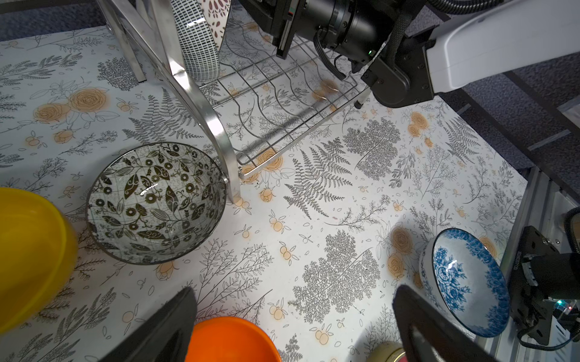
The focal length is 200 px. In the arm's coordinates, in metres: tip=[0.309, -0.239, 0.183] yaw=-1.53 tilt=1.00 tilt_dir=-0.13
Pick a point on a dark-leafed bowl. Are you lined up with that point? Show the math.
Dark-leafed bowl: pixel (157, 203)
Going straight down, the gripper lands at: (256, 298)
Error right in the image: about -0.126 m
Error up in the image: about 0.093 m
Image right, in the arm's axes = (cos(yaw), sin(yaw)) = (cos(-1.53), sin(-1.53)) = (0.041, -0.999)
Image up, in the arm's axes = (-sin(yaw), cos(yaw)) = (0.999, 0.041)
Move = error right * image right + error up * image up = -0.126 * (0.041, -0.999) + 0.093 * (0.999, 0.041) = (0.088, 0.130) m
New position = tip + move = (0.309, -0.239) + (0.088, 0.130) = (0.397, -0.109) m
Length of the move = sqrt(0.088^2 + 0.130^2) = 0.157 m
Lined up (within 0.02 m)? 0.157 >= 0.02, so no
